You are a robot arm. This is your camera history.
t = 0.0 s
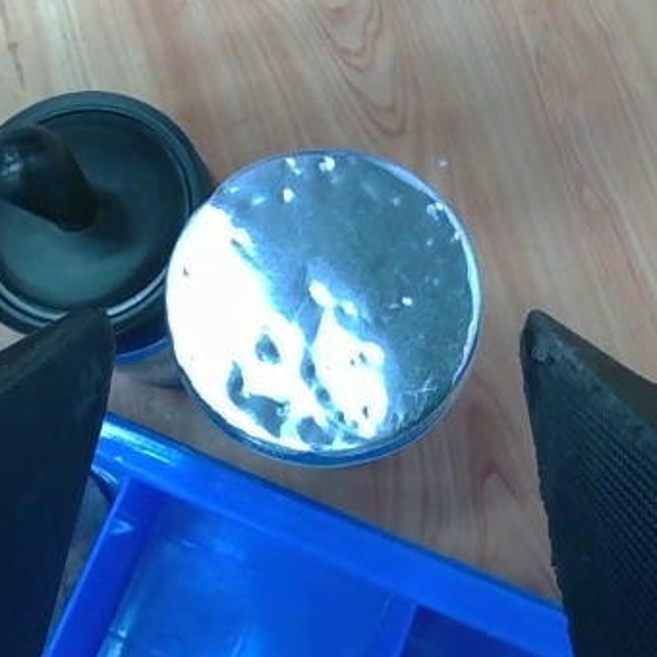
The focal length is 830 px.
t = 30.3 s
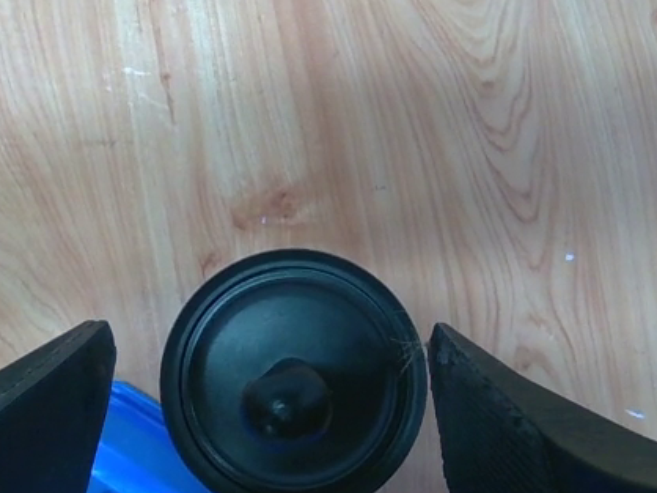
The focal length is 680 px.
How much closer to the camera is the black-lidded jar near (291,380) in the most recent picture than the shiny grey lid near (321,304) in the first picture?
2.4 centimeters.
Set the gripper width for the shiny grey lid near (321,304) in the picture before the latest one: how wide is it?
5.5 centimeters.
